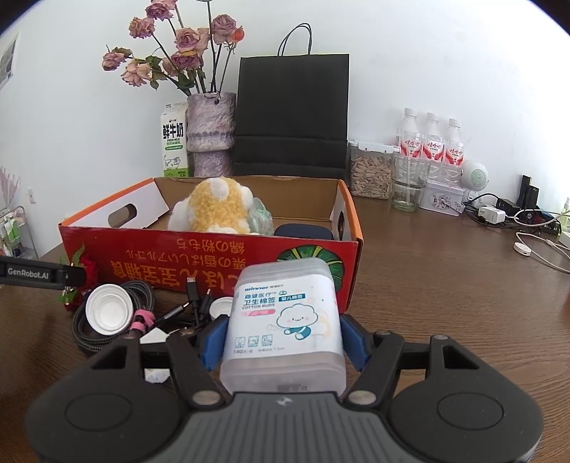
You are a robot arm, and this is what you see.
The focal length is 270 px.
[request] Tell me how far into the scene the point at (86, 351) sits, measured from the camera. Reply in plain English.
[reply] The point at (86, 351) sits about 6.6 in away.
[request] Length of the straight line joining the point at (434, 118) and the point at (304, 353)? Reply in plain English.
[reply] They're about 26.4 in apart.
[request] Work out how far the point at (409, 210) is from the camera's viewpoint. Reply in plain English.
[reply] It's 20.0 in away.
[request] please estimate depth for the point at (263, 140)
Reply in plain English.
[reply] Around 22.0 in.
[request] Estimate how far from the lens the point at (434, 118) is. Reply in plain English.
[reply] The depth is 20.3 in.
